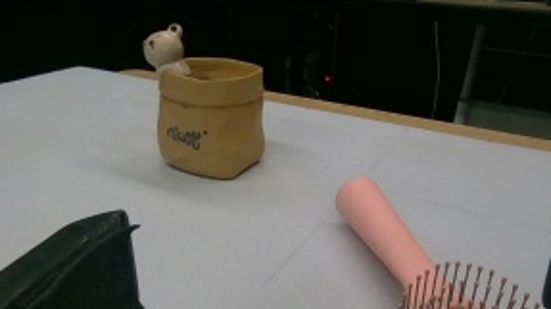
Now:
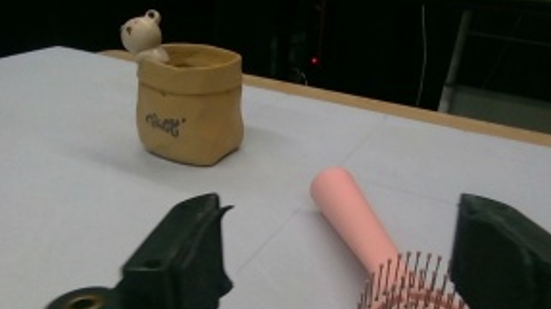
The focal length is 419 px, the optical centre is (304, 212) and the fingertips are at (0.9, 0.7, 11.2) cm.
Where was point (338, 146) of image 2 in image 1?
[361, 158]
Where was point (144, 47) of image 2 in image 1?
[167, 60]
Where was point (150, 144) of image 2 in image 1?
[171, 158]
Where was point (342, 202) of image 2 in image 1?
[370, 214]
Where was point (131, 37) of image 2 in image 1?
[154, 51]
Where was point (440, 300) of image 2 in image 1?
out of view
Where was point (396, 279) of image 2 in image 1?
[434, 291]
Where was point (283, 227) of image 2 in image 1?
[308, 239]
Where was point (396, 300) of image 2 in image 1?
out of view
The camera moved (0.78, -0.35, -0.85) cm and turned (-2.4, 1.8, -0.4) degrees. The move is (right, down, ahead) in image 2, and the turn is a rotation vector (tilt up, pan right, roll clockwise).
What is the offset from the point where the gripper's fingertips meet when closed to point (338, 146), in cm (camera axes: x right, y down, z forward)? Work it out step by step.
Same point in image 1: (361, 158)
Lens distortion: small
Without the rotation = (361, 158) rotated by (2.4, -1.8, 0.4) degrees = (348, 141)
Parallax in x = 348 - 338 = 10 px
Pixels from centre = 348 - 304 = 44 px
Depth = (focal length · move right - pixels from centre · move ahead) / parallax = (419 · 0.78 - 44 · (-0.85)) / 10 = (326.82 - (-37.4)) / 10 = 364.22 / 10 = 36.4 cm
Right of the camera = (x - centre x) · depth / focal length = (338 - 304) · 36.4 / 419 = 3.0 cm
Down from the camera = (y - centre y) · depth / focal length = (146 - 212) · 36.4 / 419 = -5.7 cm
Offset = (right, down, depth) - fingertips = (3.0, -5.7, 36.4) - (0.9, 0.7, 11.2) = (2.1, -6.4, 25.2) cm
Between the fingers? no
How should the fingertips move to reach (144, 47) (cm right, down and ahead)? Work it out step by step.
Same point in image 1: (167, 60)
Lens distortion: small
Without the rotation = (167, 60) rotated by (2.4, -1.8, 0.4) degrees = (151, 37)
Parallax in y = 37 - 47 = -10 px
Pixels from centre = 37 - 212 = -175 px
Depth = (focal length · move down - pixels from centre · move ahead) / parallax = (419 · (-0.35) - (-175) · (-0.85)) / (-10) = (-146.65 - 148.75) / (-10) = -295.4 / (-10) = 29.5 cm
Right of the camera ≈ -11.4 cm
Down from the camera ≈ -11.8 cm
Offset = (right, down, depth) - fingertips = (-11.4, -11.8, 29.5) - (0.9, 0.7, 11.2) = (-12.3, -12.5, 18.3) cm
Between the fingers? no
